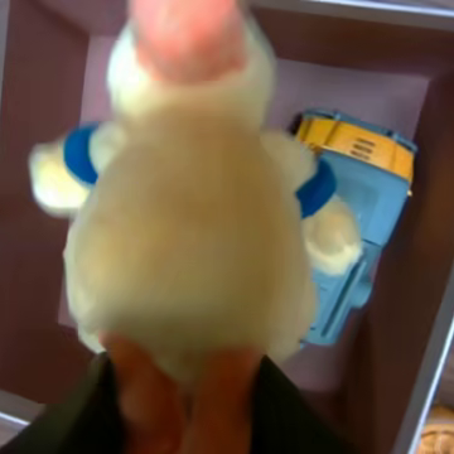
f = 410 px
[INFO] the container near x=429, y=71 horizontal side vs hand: right
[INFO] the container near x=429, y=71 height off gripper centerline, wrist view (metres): 0.058 up
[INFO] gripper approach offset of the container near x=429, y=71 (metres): 0.136
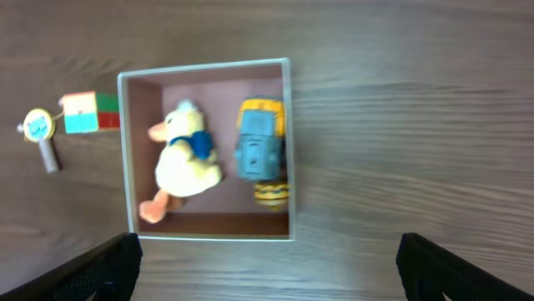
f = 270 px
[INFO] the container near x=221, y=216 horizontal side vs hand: left
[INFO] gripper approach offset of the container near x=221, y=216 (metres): 0.241
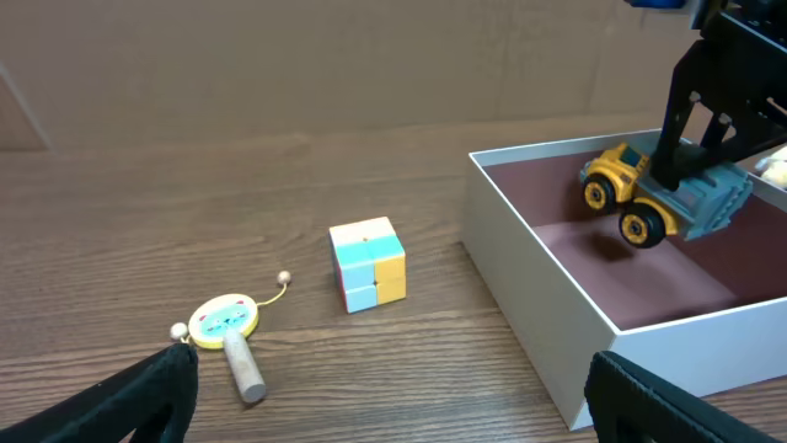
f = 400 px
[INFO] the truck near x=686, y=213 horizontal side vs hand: right
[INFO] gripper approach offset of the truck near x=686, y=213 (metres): 0.184
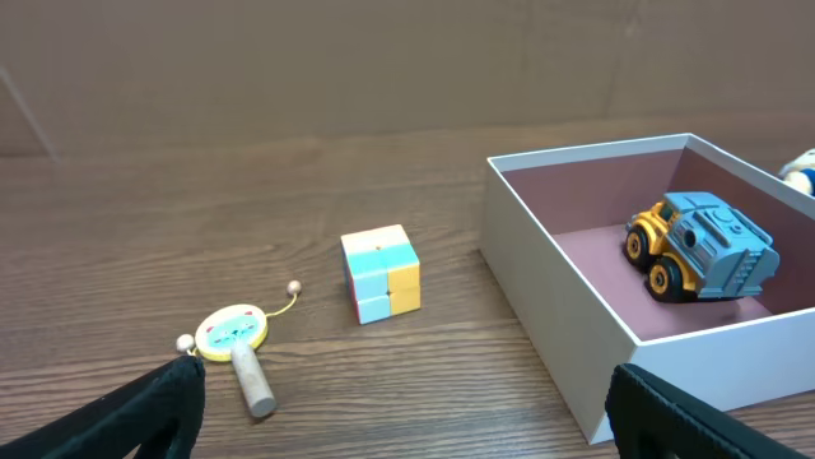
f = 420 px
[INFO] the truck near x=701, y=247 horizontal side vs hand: right
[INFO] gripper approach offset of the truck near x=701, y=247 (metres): 0.184
